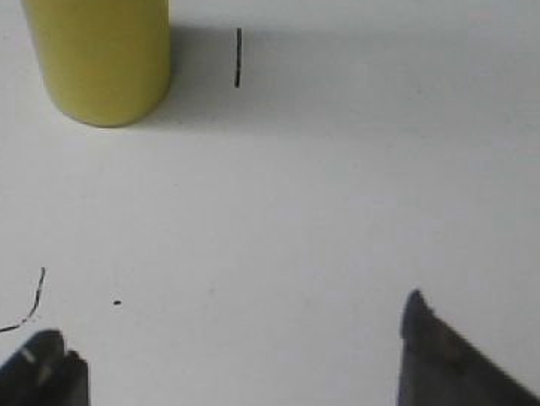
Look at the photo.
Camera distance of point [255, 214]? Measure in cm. About 34.4 centimeters.
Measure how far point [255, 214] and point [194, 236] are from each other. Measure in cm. Around 3.1 centimeters.
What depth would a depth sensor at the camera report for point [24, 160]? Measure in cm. Looks like 34.3 centimeters.
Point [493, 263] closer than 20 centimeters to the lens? no
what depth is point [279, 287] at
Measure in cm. 33.0 centimeters or so.
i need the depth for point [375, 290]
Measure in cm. Depth: 33.5 centimeters.
